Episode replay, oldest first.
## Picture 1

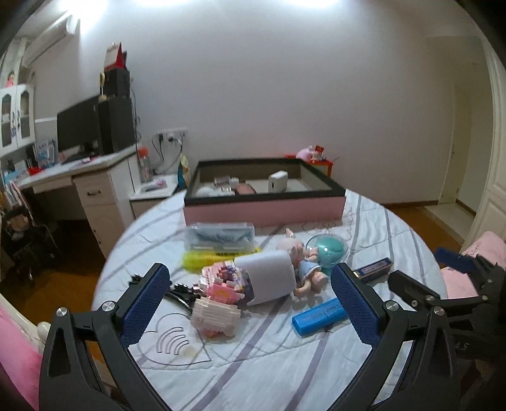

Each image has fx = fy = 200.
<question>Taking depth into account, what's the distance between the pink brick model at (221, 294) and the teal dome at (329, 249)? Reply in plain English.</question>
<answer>Estimated: 14.2 cm.</answer>
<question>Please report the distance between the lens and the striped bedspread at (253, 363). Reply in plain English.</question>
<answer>Around 12.6 cm.</answer>
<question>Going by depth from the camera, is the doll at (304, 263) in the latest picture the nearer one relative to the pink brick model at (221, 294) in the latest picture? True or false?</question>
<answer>false</answer>
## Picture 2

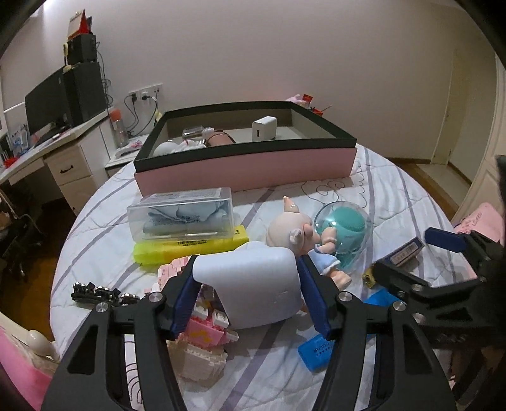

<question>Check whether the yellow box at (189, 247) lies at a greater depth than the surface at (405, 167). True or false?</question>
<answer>false</answer>
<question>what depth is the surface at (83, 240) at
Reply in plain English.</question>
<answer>16.4 cm or so.</answer>
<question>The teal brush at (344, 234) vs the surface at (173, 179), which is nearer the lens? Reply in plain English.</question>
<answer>The teal brush at (344, 234) is closer.</answer>
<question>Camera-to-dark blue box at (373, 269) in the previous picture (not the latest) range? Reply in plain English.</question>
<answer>It's about 19.9 cm away.</answer>
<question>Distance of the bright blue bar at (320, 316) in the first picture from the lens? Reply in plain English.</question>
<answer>Looks like 15.7 cm.</answer>
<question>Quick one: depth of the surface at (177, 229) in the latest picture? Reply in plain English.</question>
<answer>About 15.6 cm from the camera.</answer>
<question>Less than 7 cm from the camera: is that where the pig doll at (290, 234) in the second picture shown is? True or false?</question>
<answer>false</answer>
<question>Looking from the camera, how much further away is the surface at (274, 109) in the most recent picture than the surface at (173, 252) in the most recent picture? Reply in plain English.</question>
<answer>The surface at (274, 109) in the most recent picture is farther by 24.2 cm.</answer>
